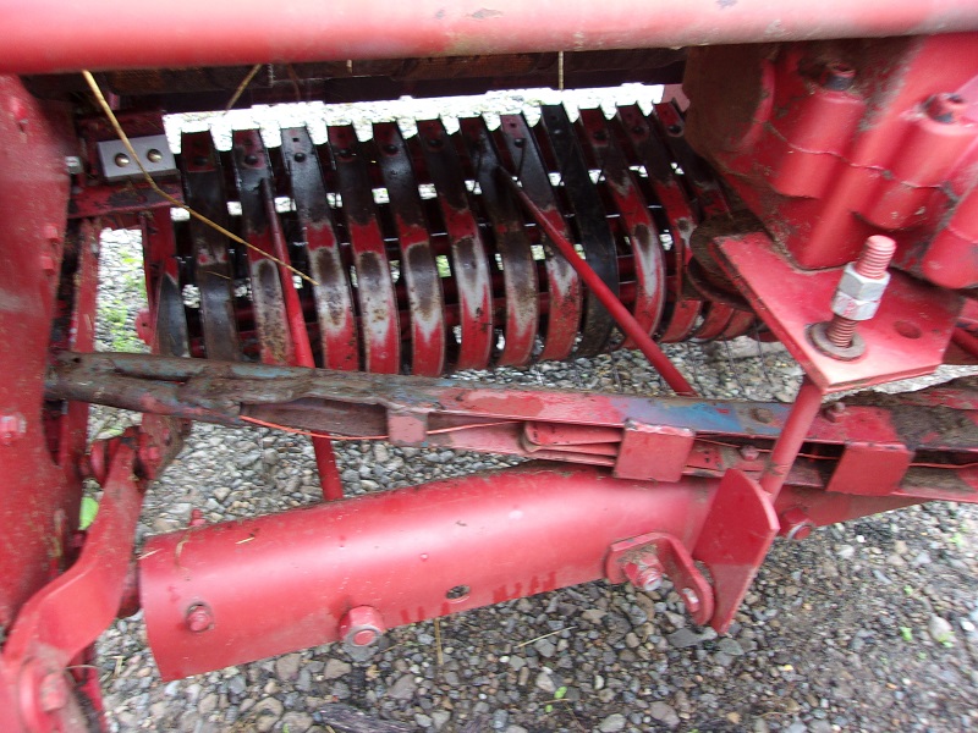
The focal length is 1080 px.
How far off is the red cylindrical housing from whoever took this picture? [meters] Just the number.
1.12
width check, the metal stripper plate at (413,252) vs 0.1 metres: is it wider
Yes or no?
No
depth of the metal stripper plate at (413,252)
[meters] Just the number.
1.44
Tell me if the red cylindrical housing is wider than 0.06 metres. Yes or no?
Yes
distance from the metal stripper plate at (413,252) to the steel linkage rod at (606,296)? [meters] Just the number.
0.27
